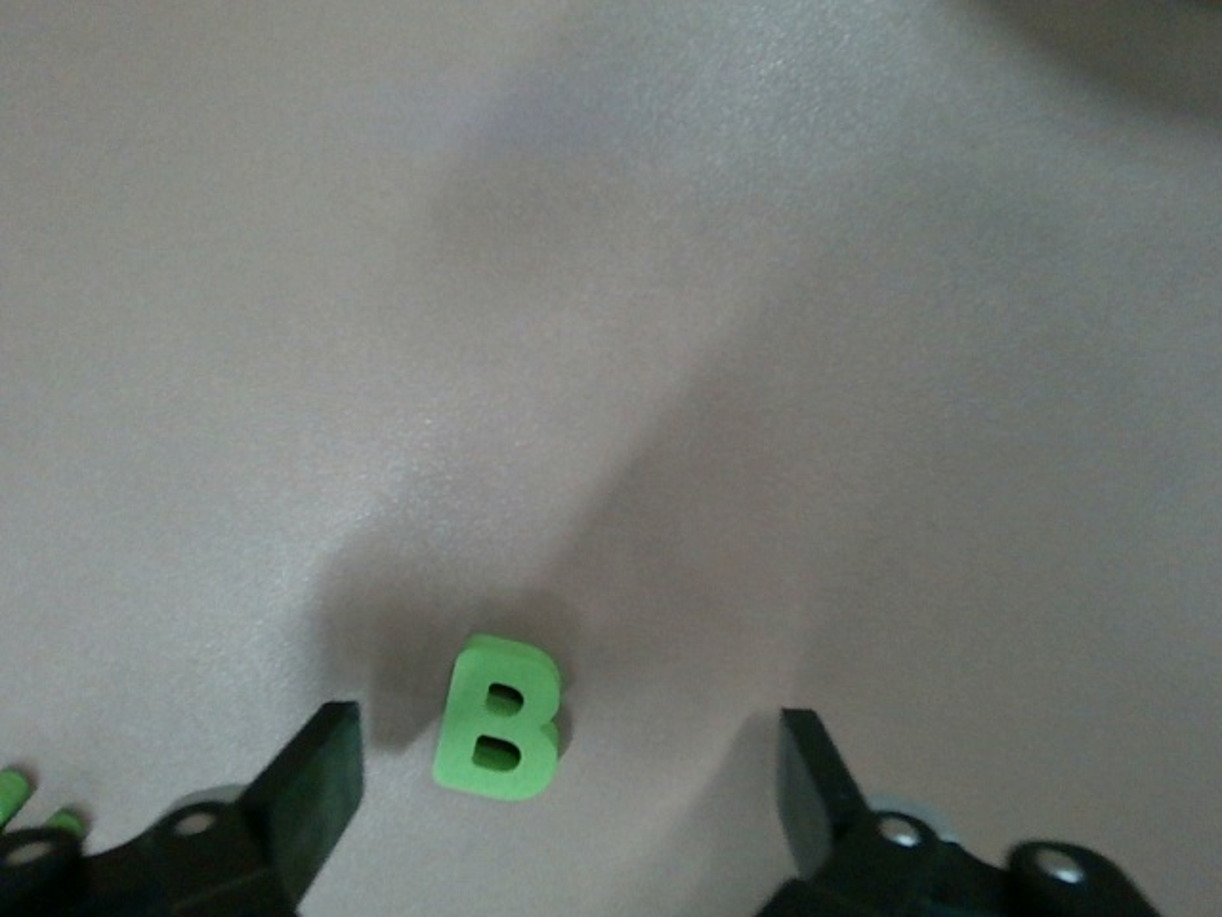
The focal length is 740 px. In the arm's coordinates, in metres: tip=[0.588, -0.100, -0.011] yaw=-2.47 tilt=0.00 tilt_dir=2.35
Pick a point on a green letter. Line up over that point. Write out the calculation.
Green letter: at (499, 749)
Spot straight below the gripper: (570, 746)
Error right in the picture ≈ -0.014 m
Error up in the picture ≈ 0.003 m
Picture right, in the arm's axes = (cos(yaw), sin(yaw)) = (cos(-2.47), sin(-2.47)) = (-0.783, -0.622)
Picture up, in the arm's axes = (-sin(yaw), cos(yaw)) = (0.622, -0.783)
Move = error right * picture right + error up * picture up = -0.014 * (-0.783, -0.622) + 0.003 * (0.622, -0.783) = (0.013, 0.006) m
Target = tip + move = (0.588, -0.100) + (0.013, 0.006) = (0.601, -0.094) m
Distance to move = sqrt(0.013^2 + 0.006^2) = 0.014 m
Lined up to begin with (within 0.02 m)? 0.014 < 0.02, so yes
